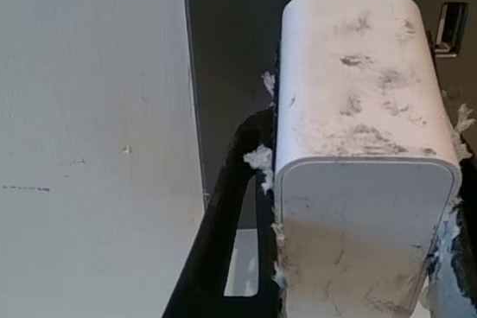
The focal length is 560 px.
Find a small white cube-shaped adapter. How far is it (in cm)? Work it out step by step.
Location: (365, 146)
Edges: (275, 159), (457, 159)
Size in pixels = 457 − 275 = 182 px
Physical size ≈ 2.8 cm
Depth = focal length × physical size ÷ size in pixels = 560 × 2.8 ÷ 182 = 8.6 cm
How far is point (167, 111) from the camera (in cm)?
14.0
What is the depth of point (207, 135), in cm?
13.5
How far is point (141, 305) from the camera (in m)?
0.183
